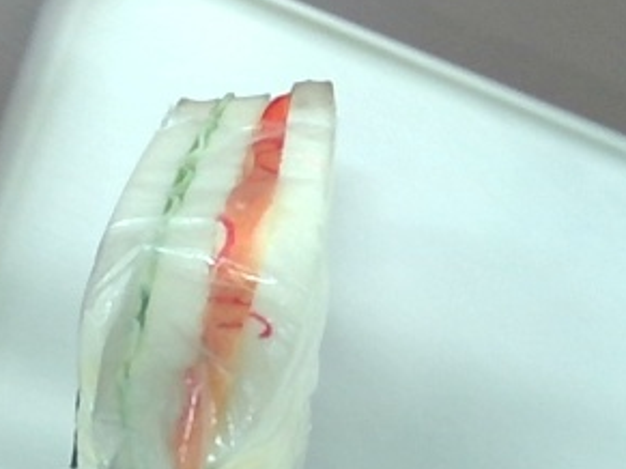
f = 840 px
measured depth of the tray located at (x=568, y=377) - 33.3 cm.
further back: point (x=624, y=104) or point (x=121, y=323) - Point (x=624, y=104).
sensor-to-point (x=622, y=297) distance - 33.3 cm.
